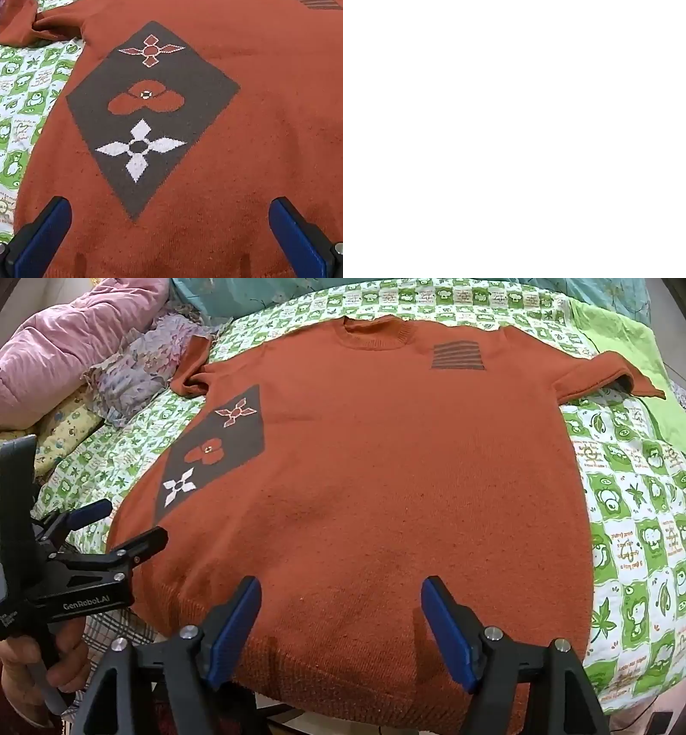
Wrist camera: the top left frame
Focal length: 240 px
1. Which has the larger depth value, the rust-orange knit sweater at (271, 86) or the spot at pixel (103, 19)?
The spot at pixel (103, 19), I'd say.
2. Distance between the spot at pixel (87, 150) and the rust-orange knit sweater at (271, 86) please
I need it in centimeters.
Estimated: 18.3 centimeters.
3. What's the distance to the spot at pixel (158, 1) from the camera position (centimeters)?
That's 33.1 centimeters.
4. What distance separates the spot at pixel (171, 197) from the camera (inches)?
It's about 6.6 inches away.
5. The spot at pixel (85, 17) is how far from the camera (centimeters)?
The depth is 31.0 centimeters.
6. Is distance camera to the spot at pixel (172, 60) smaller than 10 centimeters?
No.
